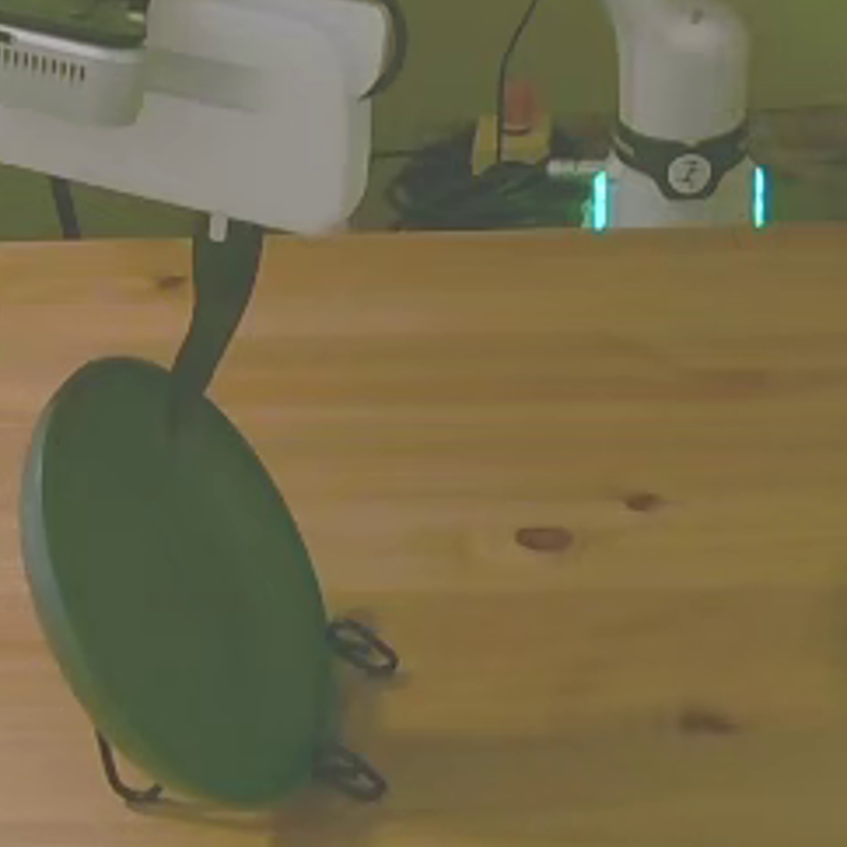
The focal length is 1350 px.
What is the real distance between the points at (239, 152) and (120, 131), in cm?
4.2
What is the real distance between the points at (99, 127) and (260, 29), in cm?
6.9
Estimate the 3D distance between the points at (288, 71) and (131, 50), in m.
0.055
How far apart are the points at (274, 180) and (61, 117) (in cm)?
7.7
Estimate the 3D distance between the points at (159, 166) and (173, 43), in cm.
4.2
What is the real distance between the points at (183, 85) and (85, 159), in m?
0.047
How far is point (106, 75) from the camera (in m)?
0.451
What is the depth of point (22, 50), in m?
0.454
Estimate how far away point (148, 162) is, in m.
0.461
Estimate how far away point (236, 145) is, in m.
0.452
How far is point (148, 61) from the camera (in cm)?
44.9
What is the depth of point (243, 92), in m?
0.447
